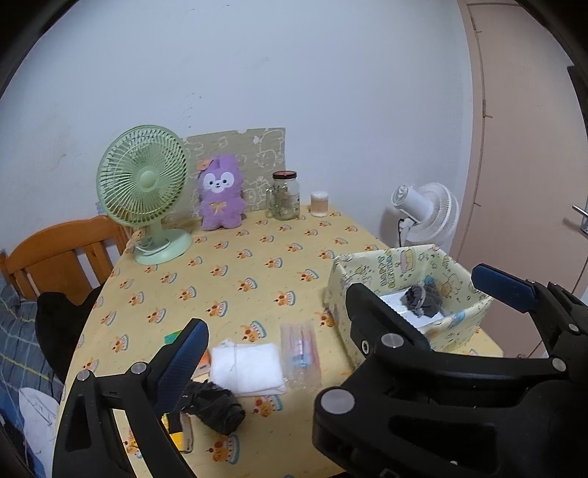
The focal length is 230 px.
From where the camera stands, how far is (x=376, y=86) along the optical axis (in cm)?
63.7

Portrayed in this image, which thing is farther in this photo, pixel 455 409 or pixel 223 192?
pixel 223 192

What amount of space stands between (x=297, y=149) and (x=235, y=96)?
0.908ft

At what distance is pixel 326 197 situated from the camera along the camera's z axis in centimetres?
67.8

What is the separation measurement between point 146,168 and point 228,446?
1.534 ft

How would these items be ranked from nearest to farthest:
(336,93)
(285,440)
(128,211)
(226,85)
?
1. (285,440)
2. (128,211)
3. (226,85)
4. (336,93)

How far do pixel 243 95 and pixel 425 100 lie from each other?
78.1 centimetres

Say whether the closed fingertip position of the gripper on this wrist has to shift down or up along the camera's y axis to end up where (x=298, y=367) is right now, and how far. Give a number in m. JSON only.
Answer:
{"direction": "down", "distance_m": 0.097}

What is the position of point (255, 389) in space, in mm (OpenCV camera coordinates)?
(-47, 151, 224)

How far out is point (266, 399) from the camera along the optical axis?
22.7 cm

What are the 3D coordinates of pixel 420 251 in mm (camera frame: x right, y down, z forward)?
(204, -10, 335)

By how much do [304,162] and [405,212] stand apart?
1.365 ft

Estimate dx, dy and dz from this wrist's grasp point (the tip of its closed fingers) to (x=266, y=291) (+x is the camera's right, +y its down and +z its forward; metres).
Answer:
(-0.053, 0.026, 0.268)

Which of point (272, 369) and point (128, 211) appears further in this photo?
point (128, 211)

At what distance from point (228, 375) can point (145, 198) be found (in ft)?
1.205

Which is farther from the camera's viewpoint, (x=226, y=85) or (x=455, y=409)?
(x=226, y=85)

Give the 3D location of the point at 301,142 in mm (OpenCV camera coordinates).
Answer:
(17, -382, 687)

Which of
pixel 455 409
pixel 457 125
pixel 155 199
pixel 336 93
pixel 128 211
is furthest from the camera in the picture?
pixel 457 125

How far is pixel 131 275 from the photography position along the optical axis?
17.10 inches

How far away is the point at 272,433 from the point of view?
18.9 centimetres

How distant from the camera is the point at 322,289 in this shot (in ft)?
1.322

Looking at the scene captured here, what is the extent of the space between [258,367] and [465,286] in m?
0.309

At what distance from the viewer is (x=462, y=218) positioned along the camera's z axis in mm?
1056

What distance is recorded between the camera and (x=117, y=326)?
0.986 feet

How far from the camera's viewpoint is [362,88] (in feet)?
2.072

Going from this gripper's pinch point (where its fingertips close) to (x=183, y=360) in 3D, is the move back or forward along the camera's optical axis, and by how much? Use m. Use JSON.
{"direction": "back", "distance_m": 0.047}

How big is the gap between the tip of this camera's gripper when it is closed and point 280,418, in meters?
0.164
